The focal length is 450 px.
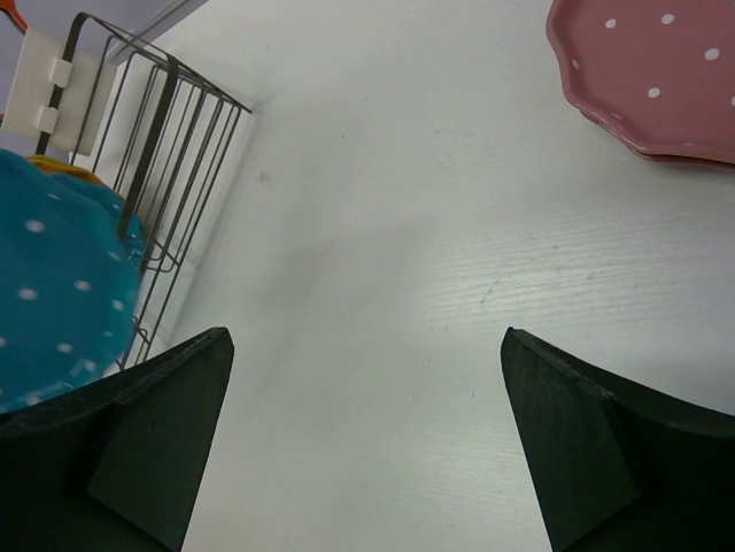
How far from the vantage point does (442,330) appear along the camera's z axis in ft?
1.140

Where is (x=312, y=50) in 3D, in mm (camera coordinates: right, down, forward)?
(-51, -224, 450)

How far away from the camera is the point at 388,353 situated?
374 millimetres

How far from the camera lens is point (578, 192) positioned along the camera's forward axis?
0.299 meters

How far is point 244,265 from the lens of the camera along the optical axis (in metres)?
0.486

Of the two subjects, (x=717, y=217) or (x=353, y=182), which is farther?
(x=353, y=182)

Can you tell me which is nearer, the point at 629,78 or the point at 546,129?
the point at 629,78

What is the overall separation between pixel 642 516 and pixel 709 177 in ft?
0.855

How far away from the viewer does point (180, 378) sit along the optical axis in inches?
4.35

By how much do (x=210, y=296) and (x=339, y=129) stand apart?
239mm

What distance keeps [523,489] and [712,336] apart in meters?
0.151

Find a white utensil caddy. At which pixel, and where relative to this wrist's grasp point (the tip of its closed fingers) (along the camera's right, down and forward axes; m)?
(46, 81), offset (-0.376, -0.249, 0.381)

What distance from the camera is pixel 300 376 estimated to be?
1.406 feet

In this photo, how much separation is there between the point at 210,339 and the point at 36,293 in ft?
0.662

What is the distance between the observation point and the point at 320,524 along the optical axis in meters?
0.401

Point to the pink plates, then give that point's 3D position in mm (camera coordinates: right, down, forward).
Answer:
(655, 75), at (166, -113, 254)

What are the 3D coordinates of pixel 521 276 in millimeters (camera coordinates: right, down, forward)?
(111, 2, 316)

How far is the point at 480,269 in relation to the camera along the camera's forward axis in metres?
0.334
